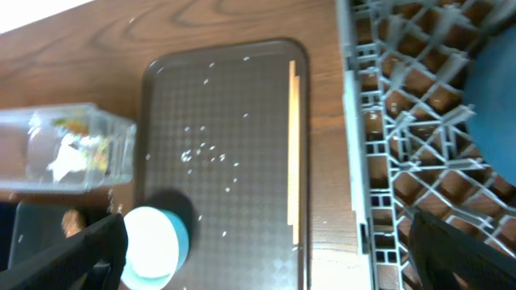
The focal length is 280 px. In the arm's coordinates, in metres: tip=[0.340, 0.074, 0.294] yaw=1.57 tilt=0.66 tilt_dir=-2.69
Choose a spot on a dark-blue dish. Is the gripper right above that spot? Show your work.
Dark-blue dish: pixel (512, 119)
Spot straight below the gripper: (342, 194)
Error right in the image ≈ 0.160 m
Error up in the image ≈ 0.074 m
Image right, in the arm's axes = (cos(yaw), sin(yaw)) = (cos(1.57), sin(1.57)) = (0.001, 1.000)
Image up, in the arm's axes = (-sin(yaw), cos(yaw)) = (-1.000, 0.001)
Move = error right * image right + error up * image up = 0.160 * (0.001, 1.000) + 0.074 * (-1.000, 0.001) = (-0.074, 0.160) m
Goal = tip + move = (0.340, 0.074) + (-0.074, 0.160) = (0.266, 0.234) m
Distance to move = sqrt((-0.074)^2 + 0.160^2) = 0.176 m
Lined up (within 0.02 m)? 0.176 >= 0.02, so no
